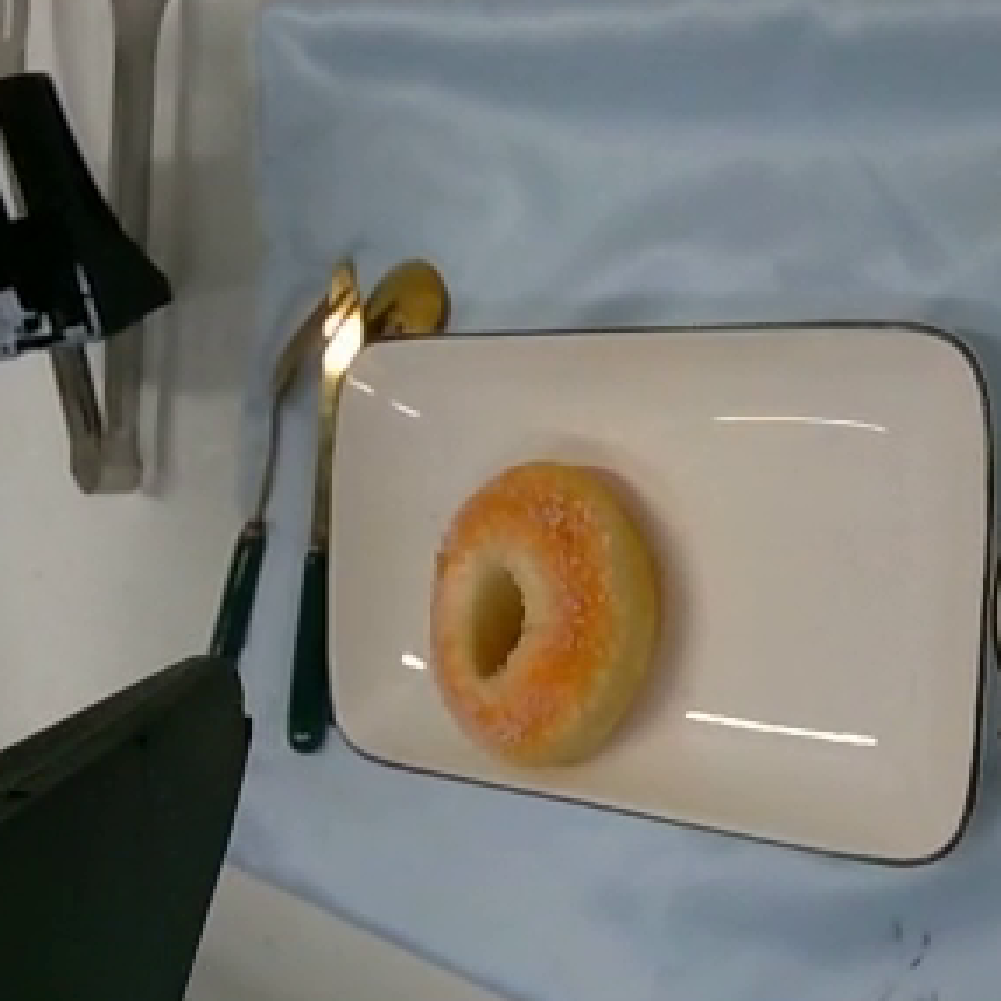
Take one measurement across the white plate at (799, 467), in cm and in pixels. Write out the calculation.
True span: about 15.2 cm
Edges: (659, 334), (659, 817)
Span in pixels = 817 - 334 = 483 px
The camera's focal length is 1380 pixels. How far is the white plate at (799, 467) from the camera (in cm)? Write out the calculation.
Depth = focal length * true span / span in pixels = 1380 * 15.2 / 483 = 43.4 cm
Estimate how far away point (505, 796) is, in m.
0.494
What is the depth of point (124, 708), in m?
0.123
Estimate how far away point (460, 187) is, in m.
0.503
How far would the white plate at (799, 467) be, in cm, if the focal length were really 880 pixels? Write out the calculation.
Depth = focal length * true span / span in pixels = 880 * 15.2 / 483 = 27.7 cm
